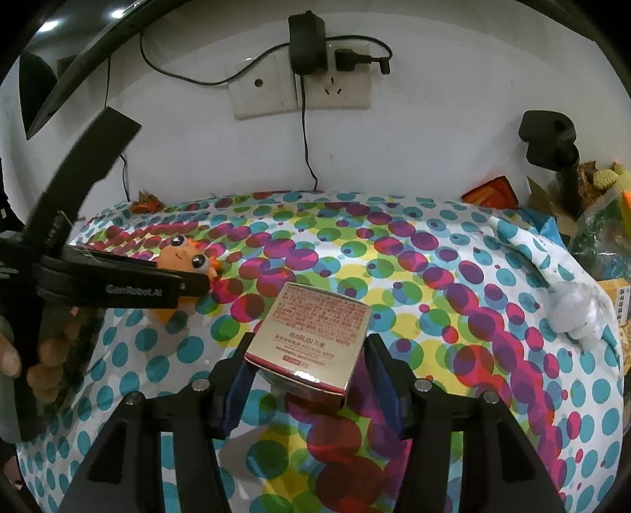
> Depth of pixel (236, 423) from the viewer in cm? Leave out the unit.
7.4
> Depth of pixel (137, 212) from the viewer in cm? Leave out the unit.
36.0
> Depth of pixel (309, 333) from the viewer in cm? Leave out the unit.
9.7
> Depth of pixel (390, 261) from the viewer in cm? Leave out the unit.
20.8
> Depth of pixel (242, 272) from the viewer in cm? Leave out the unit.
21.8
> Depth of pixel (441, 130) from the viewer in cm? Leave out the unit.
22.2
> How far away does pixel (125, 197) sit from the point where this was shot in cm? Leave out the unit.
37.5
